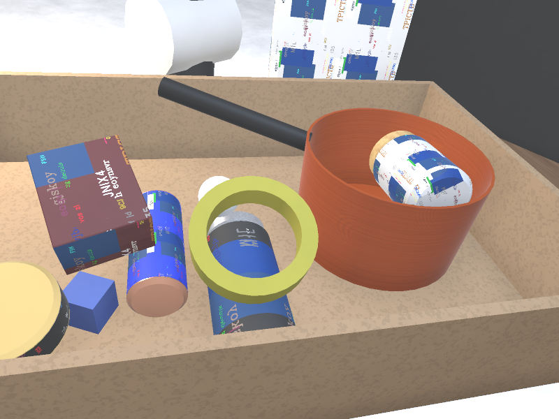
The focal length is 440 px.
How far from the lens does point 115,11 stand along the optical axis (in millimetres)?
1113

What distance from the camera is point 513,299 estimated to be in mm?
480

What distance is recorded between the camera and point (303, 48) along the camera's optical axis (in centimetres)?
62.4

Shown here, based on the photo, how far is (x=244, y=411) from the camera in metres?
0.31

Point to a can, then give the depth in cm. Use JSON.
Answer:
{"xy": [159, 261], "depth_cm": 39.3}

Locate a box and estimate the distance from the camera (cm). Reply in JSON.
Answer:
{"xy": [91, 203], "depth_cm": 36.2}

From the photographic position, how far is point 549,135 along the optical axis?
97.03 inches

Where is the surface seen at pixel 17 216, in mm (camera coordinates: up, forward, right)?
(-7, 493, -293)

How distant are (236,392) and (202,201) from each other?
14.6cm

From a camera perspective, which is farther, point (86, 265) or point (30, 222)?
point (30, 222)

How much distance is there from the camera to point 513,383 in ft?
1.26

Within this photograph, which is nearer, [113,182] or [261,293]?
[261,293]

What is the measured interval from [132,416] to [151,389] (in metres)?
0.03

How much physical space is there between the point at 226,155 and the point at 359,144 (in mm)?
190

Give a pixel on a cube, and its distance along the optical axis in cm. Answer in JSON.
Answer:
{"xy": [91, 301], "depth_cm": 37.4}

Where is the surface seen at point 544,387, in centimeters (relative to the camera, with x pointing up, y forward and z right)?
(-16.2, 40.1, 24.1)

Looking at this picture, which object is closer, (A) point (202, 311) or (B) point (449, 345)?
(B) point (449, 345)

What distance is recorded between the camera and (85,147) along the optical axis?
0.39m

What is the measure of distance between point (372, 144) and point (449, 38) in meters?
2.42

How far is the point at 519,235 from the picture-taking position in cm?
48.4
